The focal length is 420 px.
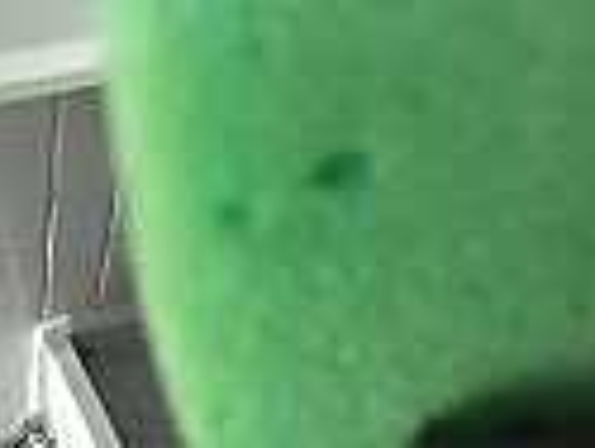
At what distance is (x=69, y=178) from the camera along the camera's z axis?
543mm

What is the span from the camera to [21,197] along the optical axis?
1.710 ft

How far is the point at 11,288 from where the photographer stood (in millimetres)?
596

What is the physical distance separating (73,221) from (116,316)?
225mm

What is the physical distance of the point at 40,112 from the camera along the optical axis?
1.551 feet

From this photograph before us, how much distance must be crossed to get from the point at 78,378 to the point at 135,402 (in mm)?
181

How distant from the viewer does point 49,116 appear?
482mm

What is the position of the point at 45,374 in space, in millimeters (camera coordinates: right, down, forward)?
(-413, 246, 686)

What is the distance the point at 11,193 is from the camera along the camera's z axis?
512 mm

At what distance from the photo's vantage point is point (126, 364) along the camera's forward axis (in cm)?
81.3

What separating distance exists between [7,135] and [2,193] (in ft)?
0.25

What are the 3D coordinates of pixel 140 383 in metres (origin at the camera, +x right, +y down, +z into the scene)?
(-0.301, 0.306, 0.800)

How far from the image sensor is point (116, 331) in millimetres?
740

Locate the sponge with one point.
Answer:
(430, 207)
